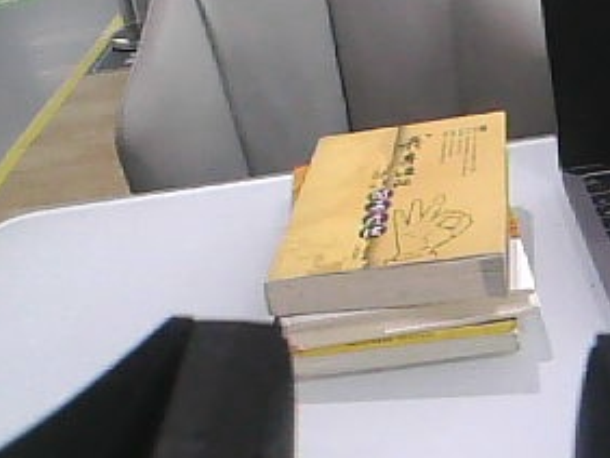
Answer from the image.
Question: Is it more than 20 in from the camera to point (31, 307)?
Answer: Yep.

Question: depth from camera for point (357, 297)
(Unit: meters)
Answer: 0.632 m.

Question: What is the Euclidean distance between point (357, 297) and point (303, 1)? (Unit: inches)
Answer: 23.4 in.

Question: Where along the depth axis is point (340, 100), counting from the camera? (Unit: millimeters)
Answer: 1183 mm.

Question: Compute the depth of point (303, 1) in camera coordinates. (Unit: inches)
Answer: 45.3 in.

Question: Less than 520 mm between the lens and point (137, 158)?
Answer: Nope.

